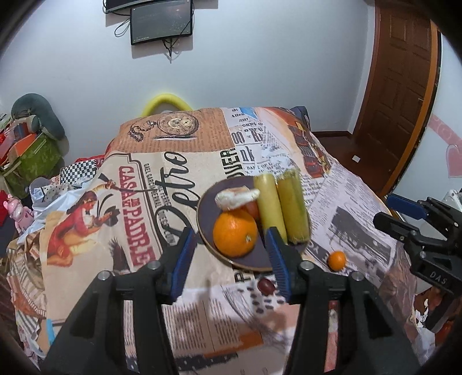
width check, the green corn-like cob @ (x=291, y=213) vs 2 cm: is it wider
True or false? true
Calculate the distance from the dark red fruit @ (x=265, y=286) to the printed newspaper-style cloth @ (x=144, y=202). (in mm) The estimated distance from the printed newspaper-style cloth @ (x=144, y=202) to the dark red fruit @ (x=265, y=286) is 260 mm.
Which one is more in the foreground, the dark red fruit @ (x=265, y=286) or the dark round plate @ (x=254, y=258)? Of the two, the dark red fruit @ (x=265, y=286) and the dark round plate @ (x=254, y=258), the one nearest the camera is the dark red fruit.
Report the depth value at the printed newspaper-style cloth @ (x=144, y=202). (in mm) The printed newspaper-style cloth @ (x=144, y=202) is at a depth of 314 mm.
